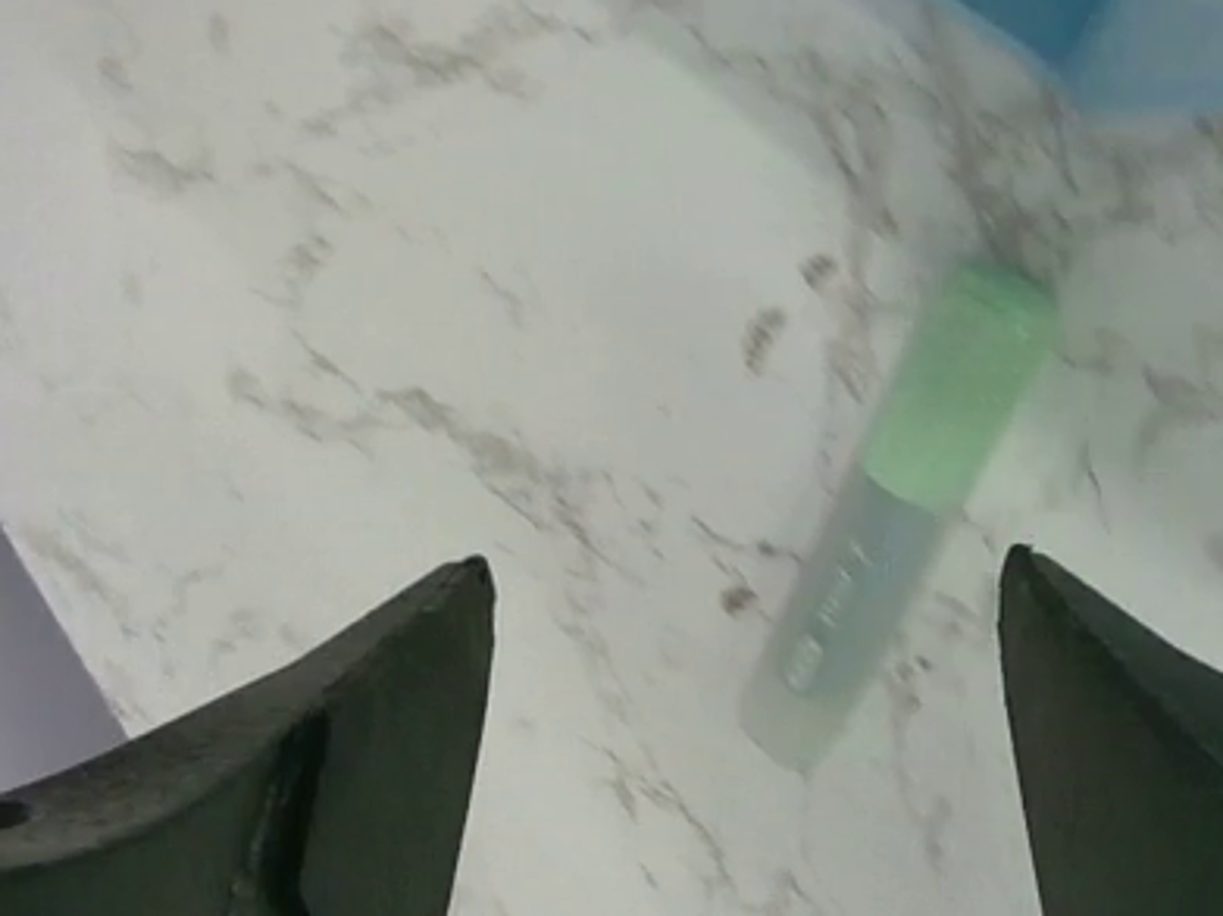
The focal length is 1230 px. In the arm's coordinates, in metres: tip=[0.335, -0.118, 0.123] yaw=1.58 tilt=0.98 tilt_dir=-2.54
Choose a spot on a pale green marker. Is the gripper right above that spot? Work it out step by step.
Pale green marker: pixel (896, 520)
Spot straight below the gripper: (1099, 476)
Gap right in the image ≈ -0.034 m
Gap up in the image ≈ -0.010 m
Image right, in the arm's axes = (cos(yaw), sin(yaw)) = (cos(1.58), sin(1.58)) = (-0.009, 1.000)
Image up, in the arm's axes = (-sin(yaw), cos(yaw)) = (-1.000, -0.009)
Move = gap right × image right + gap up × image up = -0.034 × (-0.009, 1.000) + (-0.010) × (-1.000, -0.009) = (0.010, -0.034) m
Target = tip + move = (0.335, -0.118) + (0.010, -0.034) = (0.345, -0.152) m
Length of the move = √(0.010² + (-0.034)²) = 0.035 m
Lined up (within 0.02 m)? 0.035 ≥ 0.02, so no
